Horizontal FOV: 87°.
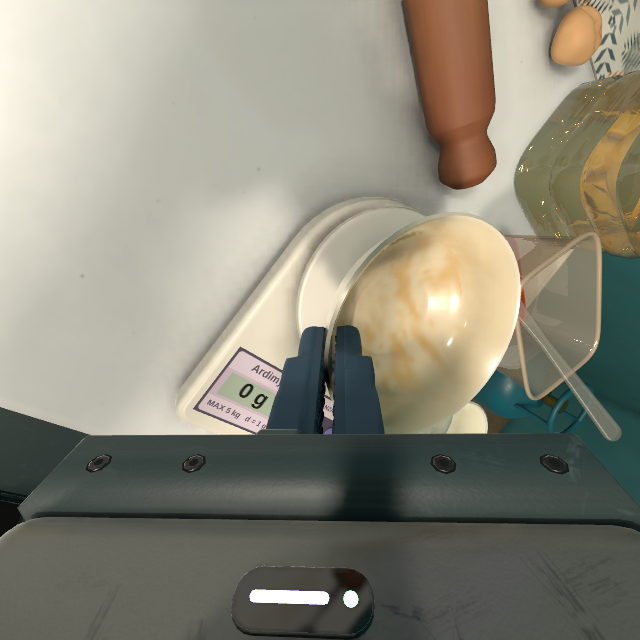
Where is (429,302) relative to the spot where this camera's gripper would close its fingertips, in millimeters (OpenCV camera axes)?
(59, -22, 36)

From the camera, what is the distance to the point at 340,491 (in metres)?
0.062

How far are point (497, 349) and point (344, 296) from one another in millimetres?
111

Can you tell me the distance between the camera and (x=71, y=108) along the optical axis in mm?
177

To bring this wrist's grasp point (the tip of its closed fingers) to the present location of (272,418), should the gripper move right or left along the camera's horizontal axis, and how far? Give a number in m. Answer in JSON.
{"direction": "left", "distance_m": 0.020}

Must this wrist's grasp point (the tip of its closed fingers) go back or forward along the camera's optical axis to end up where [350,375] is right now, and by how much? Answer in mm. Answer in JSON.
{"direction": "back", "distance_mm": 45}

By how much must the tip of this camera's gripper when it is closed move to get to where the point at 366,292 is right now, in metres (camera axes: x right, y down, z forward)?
(0.019, -0.026, 0.017)

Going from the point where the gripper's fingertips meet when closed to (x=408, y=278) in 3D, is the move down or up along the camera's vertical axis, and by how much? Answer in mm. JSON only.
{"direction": "up", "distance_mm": 35}

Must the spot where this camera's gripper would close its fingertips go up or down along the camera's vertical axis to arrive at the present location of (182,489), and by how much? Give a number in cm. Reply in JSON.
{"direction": "down", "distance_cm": 2.0}

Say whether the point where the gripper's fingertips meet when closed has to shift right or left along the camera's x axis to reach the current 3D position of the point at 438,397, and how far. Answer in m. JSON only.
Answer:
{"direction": "right", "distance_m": 0.063}

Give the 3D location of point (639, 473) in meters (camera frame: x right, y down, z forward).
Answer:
(1.503, 0.722, 1.583)

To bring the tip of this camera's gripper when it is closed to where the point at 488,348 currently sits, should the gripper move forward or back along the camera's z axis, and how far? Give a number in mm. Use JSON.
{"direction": "forward", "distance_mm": 30}

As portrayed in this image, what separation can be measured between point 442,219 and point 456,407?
108mm

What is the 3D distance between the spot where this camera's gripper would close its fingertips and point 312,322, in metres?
0.076

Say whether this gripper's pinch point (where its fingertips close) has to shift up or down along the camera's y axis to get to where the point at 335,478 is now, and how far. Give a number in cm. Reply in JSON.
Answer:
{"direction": "down", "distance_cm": 1.9}

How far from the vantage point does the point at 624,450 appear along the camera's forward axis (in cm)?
165.9

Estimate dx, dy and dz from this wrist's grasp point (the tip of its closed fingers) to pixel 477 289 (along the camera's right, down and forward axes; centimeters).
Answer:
(8.3, -2.9, 2.5)

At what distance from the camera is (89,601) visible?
1.85 inches

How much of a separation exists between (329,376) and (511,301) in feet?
0.362

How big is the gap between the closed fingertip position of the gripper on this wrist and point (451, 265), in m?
0.081
